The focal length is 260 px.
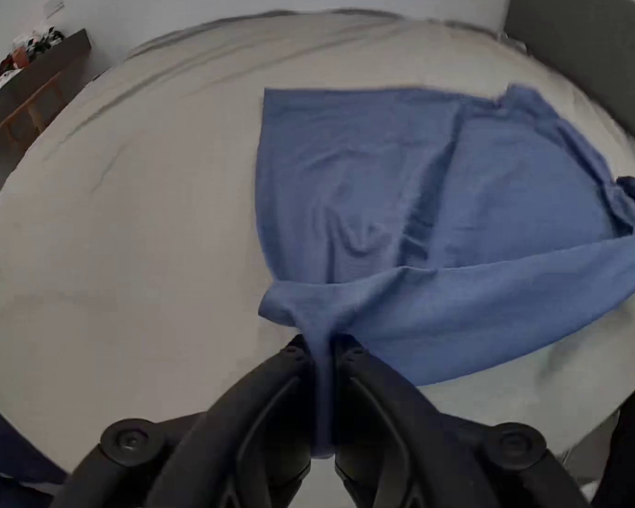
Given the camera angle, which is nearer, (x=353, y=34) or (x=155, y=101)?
(x=155, y=101)

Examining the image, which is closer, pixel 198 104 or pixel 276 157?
pixel 276 157

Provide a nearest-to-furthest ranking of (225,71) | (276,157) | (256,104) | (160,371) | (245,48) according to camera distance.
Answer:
(160,371) < (276,157) < (256,104) < (225,71) < (245,48)

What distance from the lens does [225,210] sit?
255 millimetres

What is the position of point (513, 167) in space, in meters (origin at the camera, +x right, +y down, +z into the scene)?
(0.249, -0.103, 0.260)

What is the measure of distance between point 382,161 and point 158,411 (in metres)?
0.329

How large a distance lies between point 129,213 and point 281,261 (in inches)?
8.00

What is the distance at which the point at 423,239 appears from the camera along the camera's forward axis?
0.224 metres

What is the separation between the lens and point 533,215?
226 mm

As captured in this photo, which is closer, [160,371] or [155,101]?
[160,371]

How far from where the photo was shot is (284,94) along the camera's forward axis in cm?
36.0

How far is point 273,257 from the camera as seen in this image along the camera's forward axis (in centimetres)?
22.8

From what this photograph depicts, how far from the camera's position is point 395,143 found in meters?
0.287

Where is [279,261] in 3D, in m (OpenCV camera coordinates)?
(-0.033, 0.006, 0.226)

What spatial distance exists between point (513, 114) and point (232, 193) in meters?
0.463

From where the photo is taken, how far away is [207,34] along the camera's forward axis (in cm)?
64.7

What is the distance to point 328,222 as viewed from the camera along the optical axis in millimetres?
235

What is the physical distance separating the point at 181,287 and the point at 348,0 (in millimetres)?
1334

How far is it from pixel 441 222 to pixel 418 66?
1.360 feet

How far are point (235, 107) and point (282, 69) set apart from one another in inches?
6.03

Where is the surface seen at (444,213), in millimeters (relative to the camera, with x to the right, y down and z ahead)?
(123, -37, 235)

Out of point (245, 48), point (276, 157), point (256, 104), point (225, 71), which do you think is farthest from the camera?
point (245, 48)

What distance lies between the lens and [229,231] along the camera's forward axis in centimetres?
24.6
